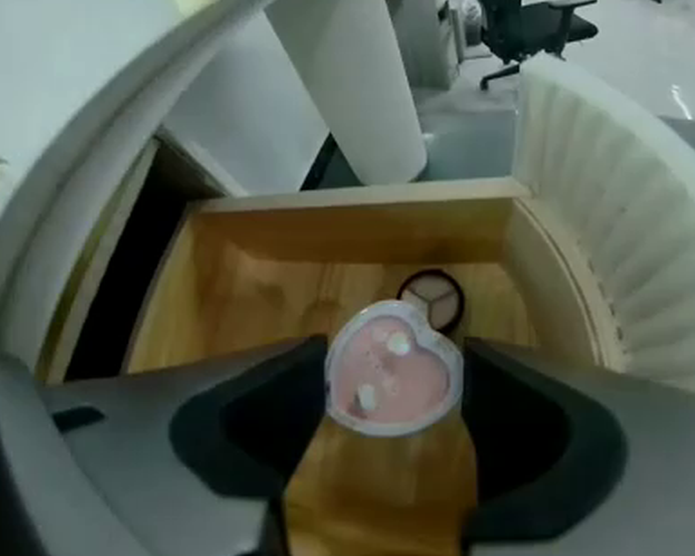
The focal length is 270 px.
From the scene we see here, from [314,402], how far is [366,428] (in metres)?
0.02

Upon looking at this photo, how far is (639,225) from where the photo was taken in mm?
60

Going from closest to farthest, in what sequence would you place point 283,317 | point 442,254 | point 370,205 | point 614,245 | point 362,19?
point 614,245
point 370,205
point 442,254
point 283,317
point 362,19

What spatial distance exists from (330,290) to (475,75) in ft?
6.31

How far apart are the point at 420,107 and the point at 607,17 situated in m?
2.23

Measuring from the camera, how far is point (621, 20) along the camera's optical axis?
0.94 meters

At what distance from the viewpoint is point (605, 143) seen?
6.0 centimetres

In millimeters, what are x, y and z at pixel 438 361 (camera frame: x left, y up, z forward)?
(-32, -31, 96)

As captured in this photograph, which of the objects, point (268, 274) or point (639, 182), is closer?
point (639, 182)

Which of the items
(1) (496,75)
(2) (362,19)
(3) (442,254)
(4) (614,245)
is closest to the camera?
(4) (614,245)

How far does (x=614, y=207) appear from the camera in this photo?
0.226ft

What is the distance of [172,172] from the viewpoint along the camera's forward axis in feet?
0.68

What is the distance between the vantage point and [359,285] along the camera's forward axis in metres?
0.24

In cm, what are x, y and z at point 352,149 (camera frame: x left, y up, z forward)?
(-0.5, 37.5, 74.7)

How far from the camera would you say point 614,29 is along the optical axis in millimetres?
959

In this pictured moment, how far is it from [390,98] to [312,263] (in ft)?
1.82

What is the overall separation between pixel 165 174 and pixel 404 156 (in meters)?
0.71

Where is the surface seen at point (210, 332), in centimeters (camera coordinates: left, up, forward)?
(13.4, -5.7, 27.0)

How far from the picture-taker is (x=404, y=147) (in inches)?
28.89

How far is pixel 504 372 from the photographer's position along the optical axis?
0.07 m

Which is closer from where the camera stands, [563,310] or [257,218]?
[563,310]

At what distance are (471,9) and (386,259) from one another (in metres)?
2.41

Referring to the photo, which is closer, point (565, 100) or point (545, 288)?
point (565, 100)
